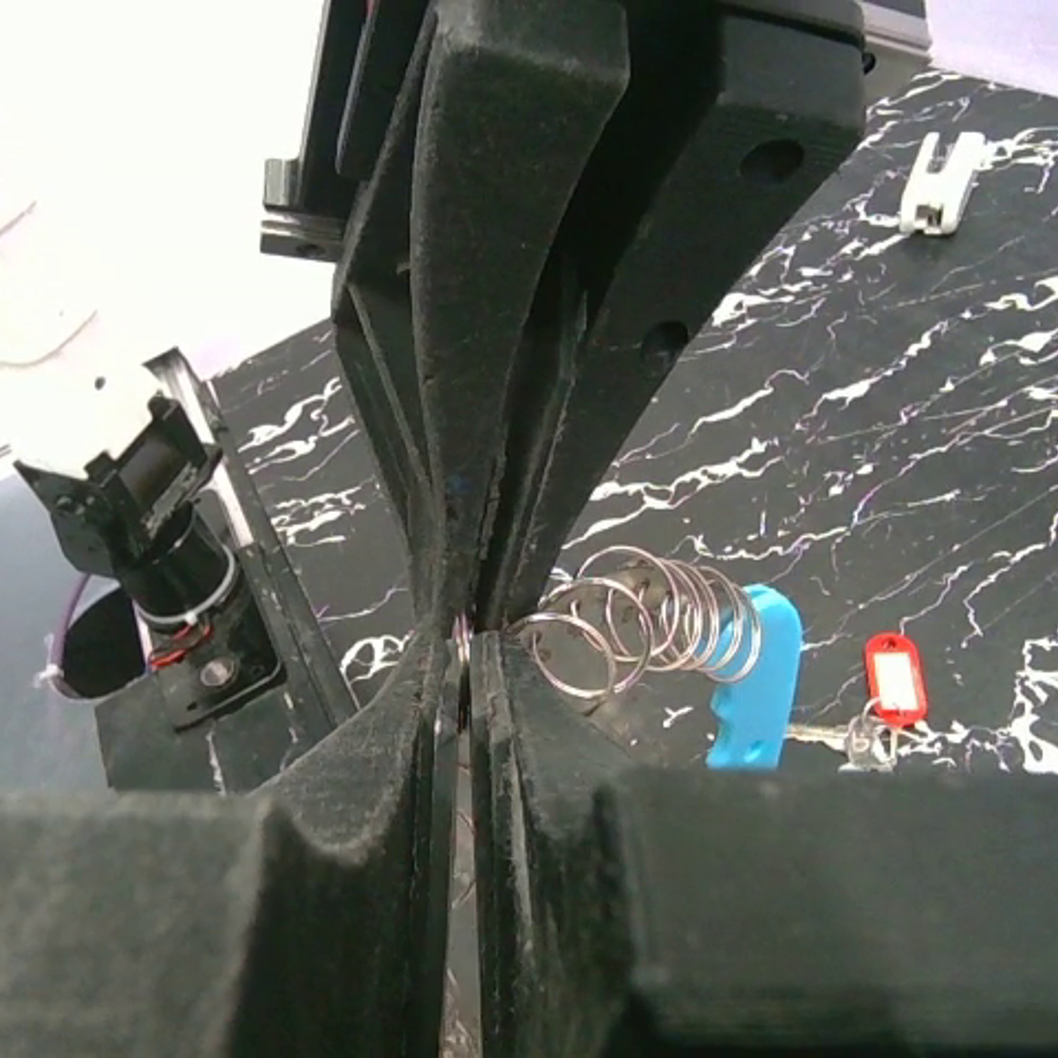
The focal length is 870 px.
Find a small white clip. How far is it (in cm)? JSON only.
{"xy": [940, 188], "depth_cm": 59.3}
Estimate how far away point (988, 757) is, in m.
0.354
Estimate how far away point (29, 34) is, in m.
0.603
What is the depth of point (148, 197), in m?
0.698
